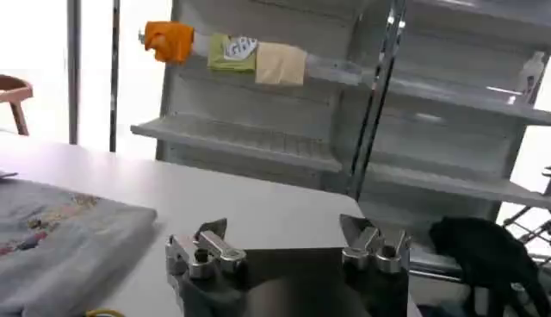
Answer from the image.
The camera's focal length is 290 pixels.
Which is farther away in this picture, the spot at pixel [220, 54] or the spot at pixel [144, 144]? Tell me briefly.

The spot at pixel [144, 144] is the farther one.

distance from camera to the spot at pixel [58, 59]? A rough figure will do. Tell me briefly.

Looks like 6 ft.

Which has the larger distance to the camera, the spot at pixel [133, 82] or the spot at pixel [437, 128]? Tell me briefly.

The spot at pixel [133, 82] is the more distant one.

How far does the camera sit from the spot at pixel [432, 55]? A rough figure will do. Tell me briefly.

The spot at pixel [432, 55] sits about 5 ft away.

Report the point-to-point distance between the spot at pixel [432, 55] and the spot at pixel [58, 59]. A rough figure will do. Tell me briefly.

The distance is about 7 ft.

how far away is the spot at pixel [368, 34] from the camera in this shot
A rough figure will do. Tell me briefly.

I'd say 4 ft.

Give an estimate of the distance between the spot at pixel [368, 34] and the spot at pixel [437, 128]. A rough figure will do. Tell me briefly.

2 ft

